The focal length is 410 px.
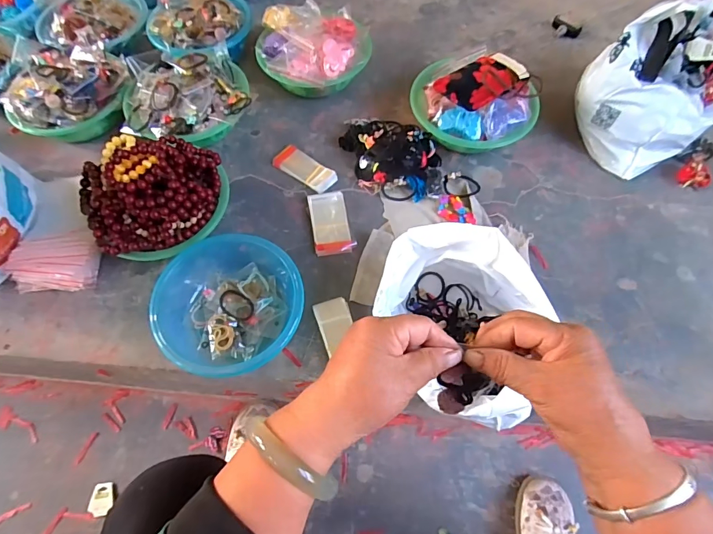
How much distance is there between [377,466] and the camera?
29.16 inches

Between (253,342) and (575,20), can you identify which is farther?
(575,20)

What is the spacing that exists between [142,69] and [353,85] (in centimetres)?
43.2

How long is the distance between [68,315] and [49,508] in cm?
36.1

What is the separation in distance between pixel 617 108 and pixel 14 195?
1072mm

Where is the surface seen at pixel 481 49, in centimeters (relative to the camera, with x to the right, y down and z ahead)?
(26.2, -45.6, 89.1)

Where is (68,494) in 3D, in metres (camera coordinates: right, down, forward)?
(-0.523, 0.415, 0.710)

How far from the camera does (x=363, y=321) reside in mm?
282

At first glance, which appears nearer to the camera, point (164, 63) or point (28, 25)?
point (164, 63)

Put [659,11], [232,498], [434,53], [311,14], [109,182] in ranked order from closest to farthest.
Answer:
[232,498] → [109,182] → [659,11] → [311,14] → [434,53]

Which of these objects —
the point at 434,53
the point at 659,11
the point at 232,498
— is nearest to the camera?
the point at 232,498

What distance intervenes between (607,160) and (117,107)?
3.171ft

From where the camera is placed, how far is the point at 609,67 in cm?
77.0

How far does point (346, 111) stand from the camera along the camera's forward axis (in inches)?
34.91

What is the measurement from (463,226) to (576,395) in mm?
361

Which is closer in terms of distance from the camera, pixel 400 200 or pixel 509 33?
pixel 400 200

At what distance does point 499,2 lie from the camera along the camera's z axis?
1116 mm

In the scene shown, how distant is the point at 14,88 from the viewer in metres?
0.759

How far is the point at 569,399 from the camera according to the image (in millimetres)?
256

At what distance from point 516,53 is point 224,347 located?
91.6 centimetres

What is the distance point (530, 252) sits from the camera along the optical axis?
29.07 inches

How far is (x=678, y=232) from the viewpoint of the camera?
766mm

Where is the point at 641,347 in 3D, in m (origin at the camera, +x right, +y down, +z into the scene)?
(0.456, 0.130, 0.668)
